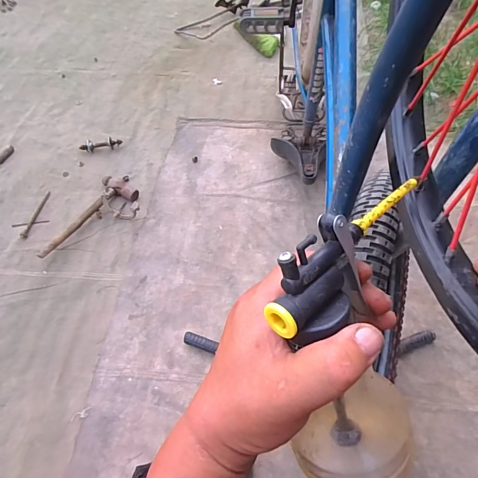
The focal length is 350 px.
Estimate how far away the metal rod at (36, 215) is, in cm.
103.8
